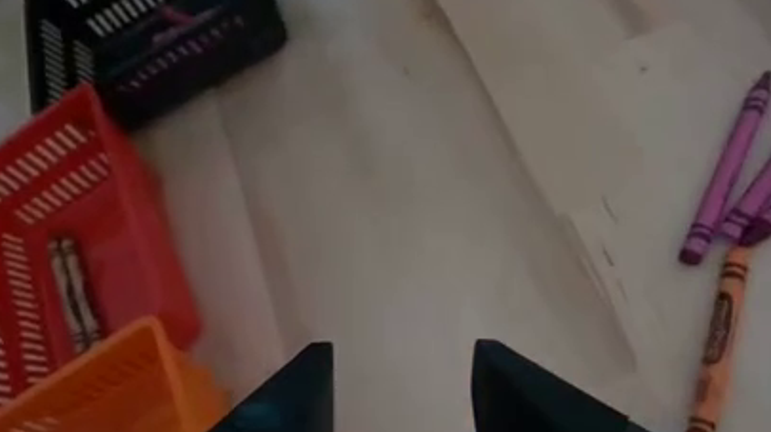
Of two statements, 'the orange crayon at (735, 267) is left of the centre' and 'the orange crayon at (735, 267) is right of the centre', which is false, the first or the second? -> The first.
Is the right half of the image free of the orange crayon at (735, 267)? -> No.
